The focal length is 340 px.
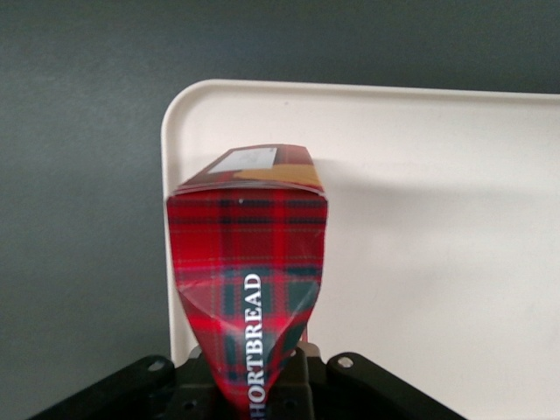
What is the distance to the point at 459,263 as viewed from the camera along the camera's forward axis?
0.249 metres

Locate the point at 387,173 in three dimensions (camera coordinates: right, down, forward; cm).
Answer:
(7.2, -2.8, 23.4)

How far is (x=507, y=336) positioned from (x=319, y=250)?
0.267 metres

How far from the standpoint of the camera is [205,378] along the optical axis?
9.9 centimetres

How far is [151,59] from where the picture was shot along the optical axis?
21.2cm

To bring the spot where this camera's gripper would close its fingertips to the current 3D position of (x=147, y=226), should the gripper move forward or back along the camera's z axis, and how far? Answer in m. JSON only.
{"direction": "forward", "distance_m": 0.066}

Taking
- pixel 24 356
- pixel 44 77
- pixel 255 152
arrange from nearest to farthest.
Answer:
pixel 255 152 → pixel 44 77 → pixel 24 356

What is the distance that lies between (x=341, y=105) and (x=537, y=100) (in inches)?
5.31

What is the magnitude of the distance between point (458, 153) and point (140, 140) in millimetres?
215

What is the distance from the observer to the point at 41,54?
8.10 inches

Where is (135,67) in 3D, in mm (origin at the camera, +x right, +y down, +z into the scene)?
(-92, -92, 212)

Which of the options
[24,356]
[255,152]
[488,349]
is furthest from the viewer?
[488,349]

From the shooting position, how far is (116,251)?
23.1 cm

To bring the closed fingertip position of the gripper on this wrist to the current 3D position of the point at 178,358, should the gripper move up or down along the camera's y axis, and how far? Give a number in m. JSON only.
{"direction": "down", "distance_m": 0.049}

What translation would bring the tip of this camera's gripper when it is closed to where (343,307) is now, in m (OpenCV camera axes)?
(0.057, 0.016, 0.086)

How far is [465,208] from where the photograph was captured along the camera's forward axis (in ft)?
0.795

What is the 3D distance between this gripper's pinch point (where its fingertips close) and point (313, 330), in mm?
100

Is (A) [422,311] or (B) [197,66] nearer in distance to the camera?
(B) [197,66]

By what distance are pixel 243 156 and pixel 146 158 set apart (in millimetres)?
138

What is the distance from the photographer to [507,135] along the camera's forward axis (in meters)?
0.236

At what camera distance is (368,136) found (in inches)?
9.00

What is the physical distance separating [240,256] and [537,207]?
0.263 m

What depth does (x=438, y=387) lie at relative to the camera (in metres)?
0.267

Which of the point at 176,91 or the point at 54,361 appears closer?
the point at 176,91

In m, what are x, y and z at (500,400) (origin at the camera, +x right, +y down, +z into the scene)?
(0.176, 0.151, 0.274)

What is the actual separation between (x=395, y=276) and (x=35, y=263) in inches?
9.84
